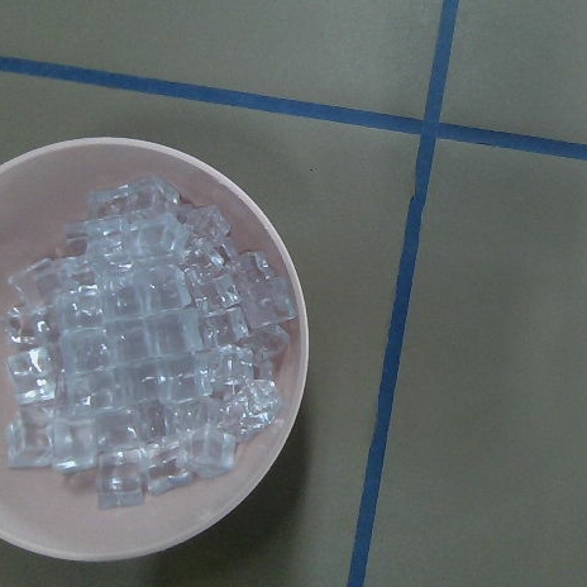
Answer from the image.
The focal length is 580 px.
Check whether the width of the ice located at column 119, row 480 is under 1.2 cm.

no

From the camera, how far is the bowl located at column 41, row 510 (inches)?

approximately 11.8 in

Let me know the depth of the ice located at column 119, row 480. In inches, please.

approximately 12.5 in

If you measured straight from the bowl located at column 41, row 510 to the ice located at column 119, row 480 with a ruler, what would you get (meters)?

approximately 0.038 m

